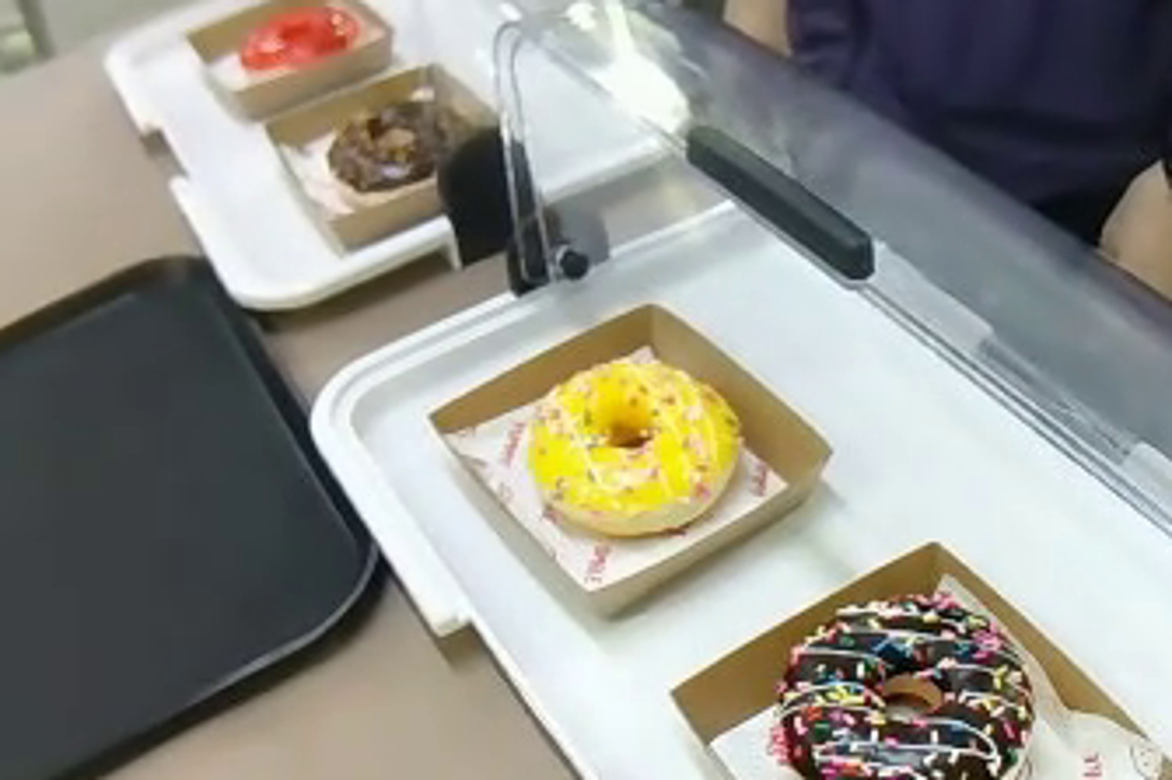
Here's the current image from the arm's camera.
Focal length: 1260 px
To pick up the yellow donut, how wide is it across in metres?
Maybe 0.093 m.
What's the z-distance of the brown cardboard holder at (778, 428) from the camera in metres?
Somewhere near 0.567 m.
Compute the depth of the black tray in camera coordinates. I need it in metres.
Looks like 0.569 m.
